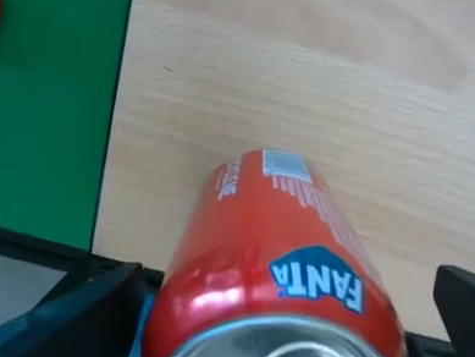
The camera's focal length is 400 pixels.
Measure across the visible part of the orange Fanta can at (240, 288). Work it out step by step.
Real size ≈ 5.4 cm
Opposite edges: (163, 288), (382, 288)
Apparent size = 382 - 163 = 219 px
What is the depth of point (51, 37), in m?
0.212
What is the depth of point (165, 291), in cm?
9.7
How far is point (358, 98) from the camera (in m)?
0.182
